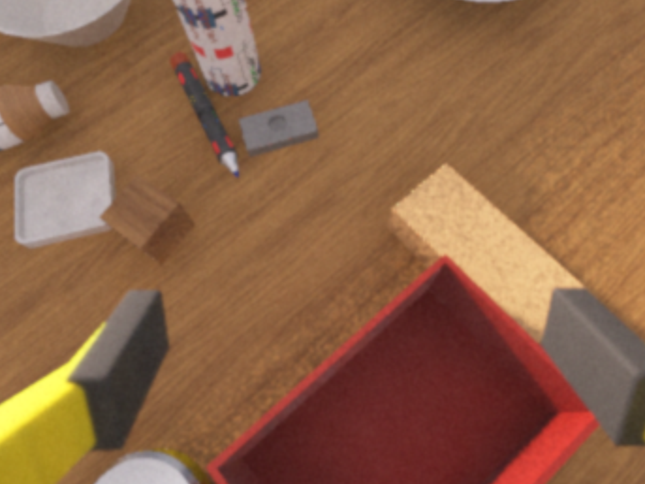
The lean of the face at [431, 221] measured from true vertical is 90°.
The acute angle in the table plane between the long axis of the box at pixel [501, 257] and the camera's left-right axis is 49°.
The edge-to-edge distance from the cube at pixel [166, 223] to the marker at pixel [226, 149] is 53 mm.
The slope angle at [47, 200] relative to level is 0°.
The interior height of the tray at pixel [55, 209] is 8 mm.
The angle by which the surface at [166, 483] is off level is 0°.
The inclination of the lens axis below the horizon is 70°.
